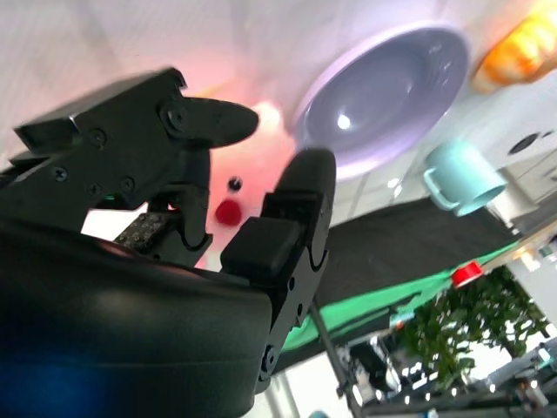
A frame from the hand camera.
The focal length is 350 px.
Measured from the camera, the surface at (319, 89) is 30.0 centimeters away.
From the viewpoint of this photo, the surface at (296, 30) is 25.8 centimeters away.
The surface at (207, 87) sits 26.9 centimeters from the camera.
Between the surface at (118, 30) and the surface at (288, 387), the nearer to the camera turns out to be the surface at (118, 30).
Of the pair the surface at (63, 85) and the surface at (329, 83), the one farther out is the surface at (329, 83).
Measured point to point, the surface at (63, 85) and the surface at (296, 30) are 16.6 centimeters apart.
